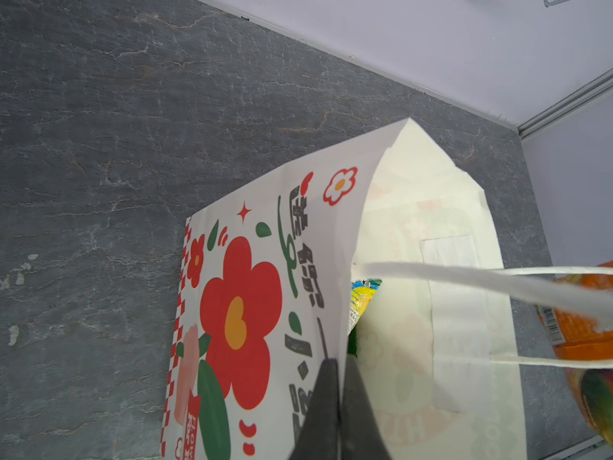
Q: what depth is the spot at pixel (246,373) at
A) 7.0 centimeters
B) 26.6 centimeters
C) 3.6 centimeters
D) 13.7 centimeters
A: D)
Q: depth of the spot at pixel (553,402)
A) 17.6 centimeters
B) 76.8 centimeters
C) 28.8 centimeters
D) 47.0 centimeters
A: D)
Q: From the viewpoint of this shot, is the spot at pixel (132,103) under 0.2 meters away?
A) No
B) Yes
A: A)
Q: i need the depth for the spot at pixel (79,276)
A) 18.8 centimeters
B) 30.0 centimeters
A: B)
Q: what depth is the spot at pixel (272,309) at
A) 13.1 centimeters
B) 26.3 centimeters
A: A)
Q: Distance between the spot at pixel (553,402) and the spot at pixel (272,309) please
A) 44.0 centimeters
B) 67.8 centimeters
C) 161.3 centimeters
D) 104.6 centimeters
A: B)
